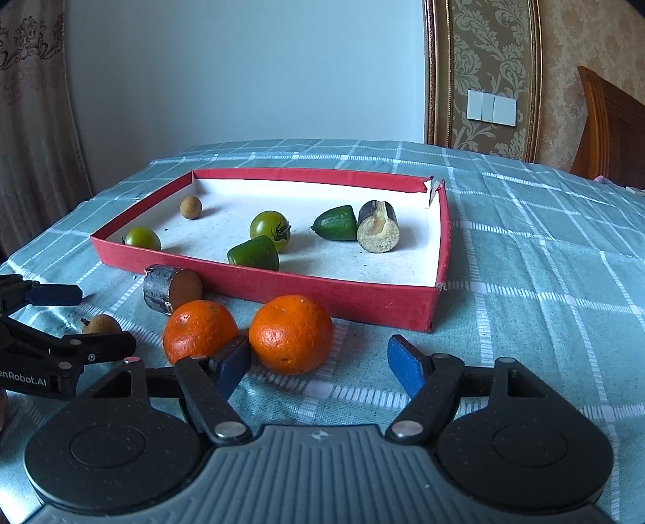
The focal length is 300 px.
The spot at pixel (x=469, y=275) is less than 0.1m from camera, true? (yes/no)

no

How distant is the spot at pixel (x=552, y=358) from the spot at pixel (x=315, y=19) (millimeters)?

I'd say 928mm.

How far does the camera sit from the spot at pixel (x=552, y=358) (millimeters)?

Somewhere near 142mm.

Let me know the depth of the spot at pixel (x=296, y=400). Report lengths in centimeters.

I'd estimate 14.1cm.

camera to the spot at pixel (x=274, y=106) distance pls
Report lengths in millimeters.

Maybe 806mm.

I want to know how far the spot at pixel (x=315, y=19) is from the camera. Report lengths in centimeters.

64.4cm or so.

